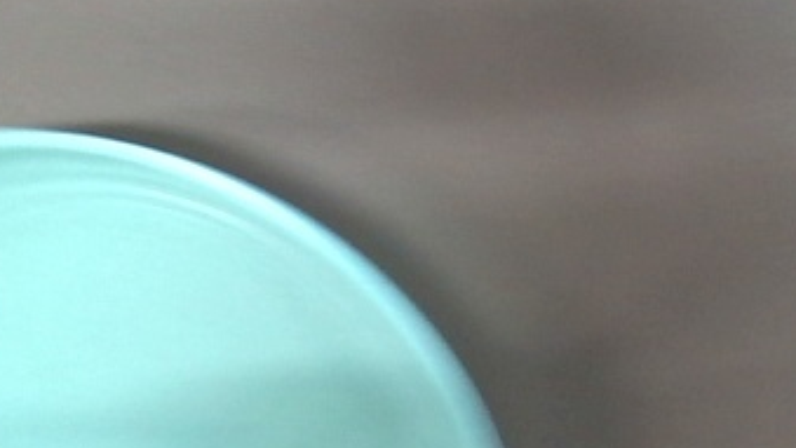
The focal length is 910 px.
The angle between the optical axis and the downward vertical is 21 degrees.
